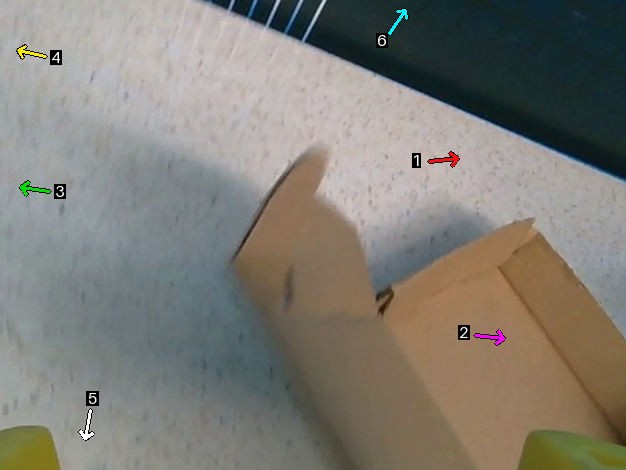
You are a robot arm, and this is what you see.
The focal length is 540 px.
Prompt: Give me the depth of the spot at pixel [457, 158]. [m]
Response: Approximately 0.507 m.

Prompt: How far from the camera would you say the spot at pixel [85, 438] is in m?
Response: It's about 0.244 m away.

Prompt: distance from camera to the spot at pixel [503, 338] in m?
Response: Looks like 0.400 m.

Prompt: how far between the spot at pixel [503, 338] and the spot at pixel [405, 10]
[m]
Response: Around 0.297 m, point to point.

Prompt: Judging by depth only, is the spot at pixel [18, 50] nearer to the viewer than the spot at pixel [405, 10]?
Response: Yes

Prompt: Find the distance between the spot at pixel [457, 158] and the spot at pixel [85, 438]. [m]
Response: About 0.393 m.

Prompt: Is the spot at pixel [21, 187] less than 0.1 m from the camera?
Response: No

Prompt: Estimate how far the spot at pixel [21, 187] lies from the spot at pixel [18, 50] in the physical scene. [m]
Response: That's roughly 0.111 m.

